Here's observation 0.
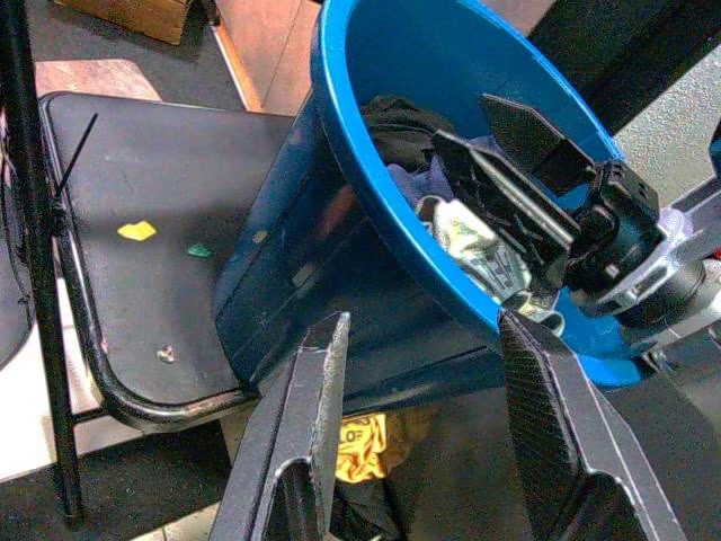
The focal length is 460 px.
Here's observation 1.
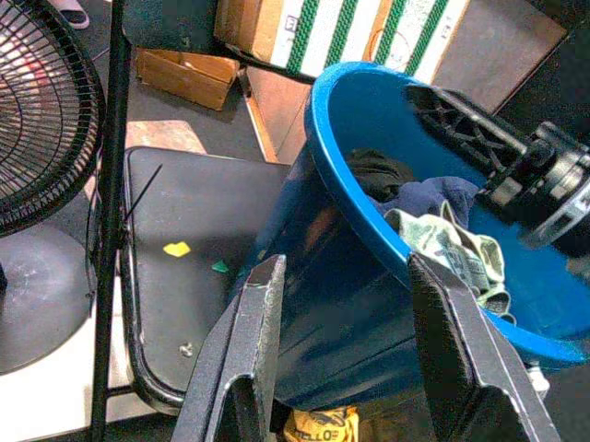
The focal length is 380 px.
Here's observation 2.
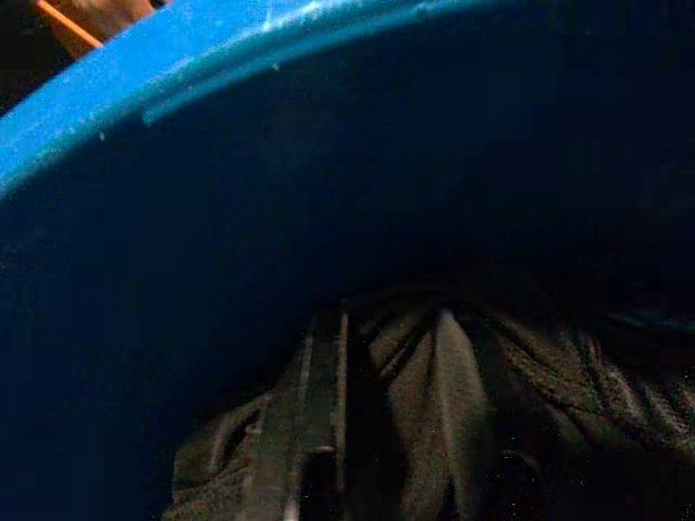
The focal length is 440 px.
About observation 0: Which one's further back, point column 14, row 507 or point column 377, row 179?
Out of point column 14, row 507 and point column 377, row 179, the one further from the camera is point column 14, row 507.
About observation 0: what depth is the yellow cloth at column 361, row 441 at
The camera is separated from the yellow cloth at column 361, row 441 by 32.9 in.
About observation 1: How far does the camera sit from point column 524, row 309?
Point column 524, row 309 lies at roughly 16.3 in from the camera.
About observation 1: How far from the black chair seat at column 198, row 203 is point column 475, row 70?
The real-world distance between point column 475, row 70 and the black chair seat at column 198, row 203 is approximately 20.0 in.
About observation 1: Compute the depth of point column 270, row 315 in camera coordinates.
Point column 270, row 315 is at a depth of 3.3 in.
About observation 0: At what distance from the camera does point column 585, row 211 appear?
The camera sees point column 585, row 211 at a depth of 9.0 in.
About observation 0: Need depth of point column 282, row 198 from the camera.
Seen from the camera, point column 282, row 198 lies at a depth of 11.9 in.
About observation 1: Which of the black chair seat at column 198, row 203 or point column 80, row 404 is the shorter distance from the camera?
Of the black chair seat at column 198, row 203 and point column 80, row 404, the shallower in depth is the black chair seat at column 198, row 203.
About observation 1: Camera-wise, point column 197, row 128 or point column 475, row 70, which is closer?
Between point column 197, row 128 and point column 475, row 70, the one closer to the camera is point column 475, row 70.
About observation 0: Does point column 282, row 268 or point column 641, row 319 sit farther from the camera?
Of point column 282, row 268 and point column 641, row 319, the more distant from the viewpoint is point column 282, row 268.
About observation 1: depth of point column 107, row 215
Measured from the camera, point column 107, row 215 is 18.0 in away.
